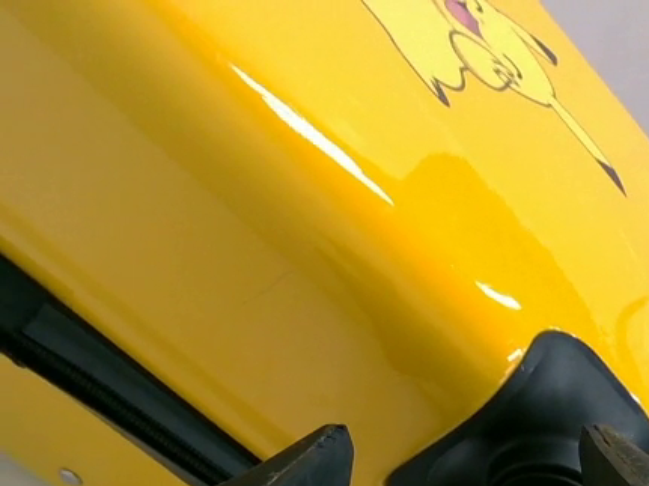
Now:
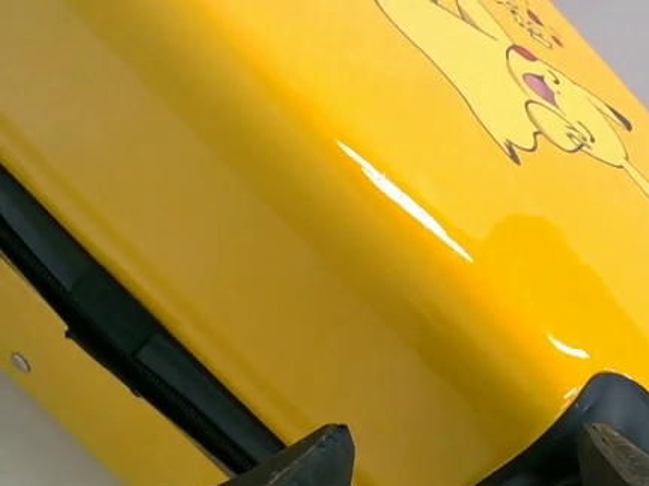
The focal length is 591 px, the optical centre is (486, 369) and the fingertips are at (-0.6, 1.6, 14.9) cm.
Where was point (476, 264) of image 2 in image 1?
[397, 206]
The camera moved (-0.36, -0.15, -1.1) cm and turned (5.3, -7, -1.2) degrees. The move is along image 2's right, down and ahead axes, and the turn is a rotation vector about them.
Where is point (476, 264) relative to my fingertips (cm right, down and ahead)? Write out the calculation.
Same point in image 1: (397, 206)
Lens distortion: small
With the camera's turn undone = (397, 206) rotated by (-5.3, 7, 1.2) degrees = (474, 264)
Parallax in x = 474 − 476 = -2 px, too small to triangulate
Depth by eye ≈ 15.9 cm
Right of the camera = (x − centre x) × depth ÷ focal length = (476 − 486) × 15.9 ÷ 591 = -0.3 cm
Down from the camera = (y − centre y) × depth ÷ focal length = (264 − 369) × 15.9 ÷ 591 = -2.8 cm
From the fingertips = (right, down, depth) − fingertips = (-0.3, -2.8, 15.9) − (-0.6, 1.6, 14.9) = (0.3, -4.4, 1.0) cm
If I closed now, would that point be between the fingertips? no
